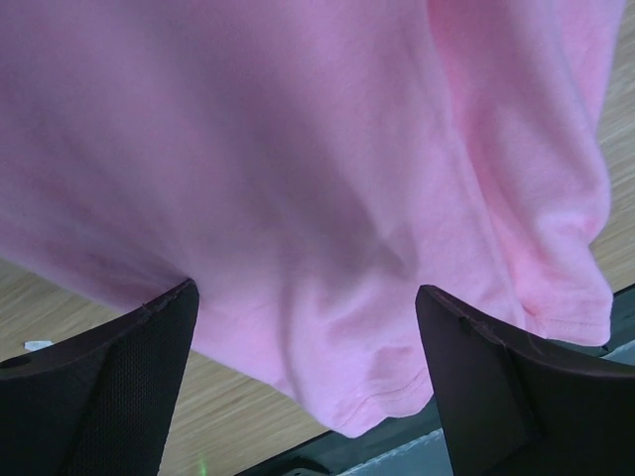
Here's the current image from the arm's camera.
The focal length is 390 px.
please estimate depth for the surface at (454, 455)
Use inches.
4.4 in
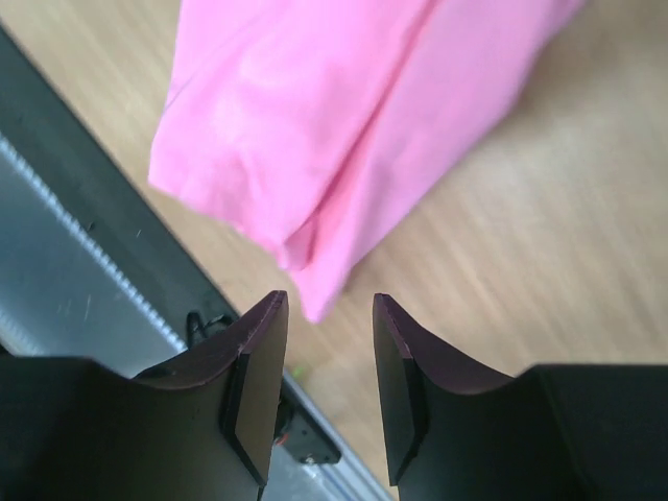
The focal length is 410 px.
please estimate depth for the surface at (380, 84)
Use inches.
8.4 in
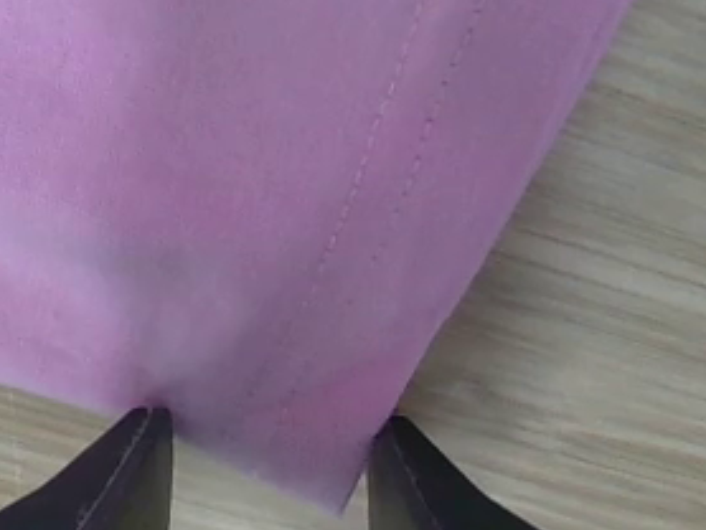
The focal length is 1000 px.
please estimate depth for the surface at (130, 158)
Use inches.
5.0 in
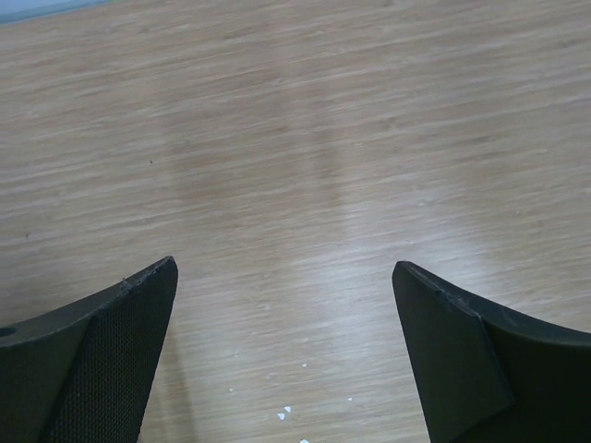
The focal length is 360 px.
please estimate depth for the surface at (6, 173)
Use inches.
14.2 in
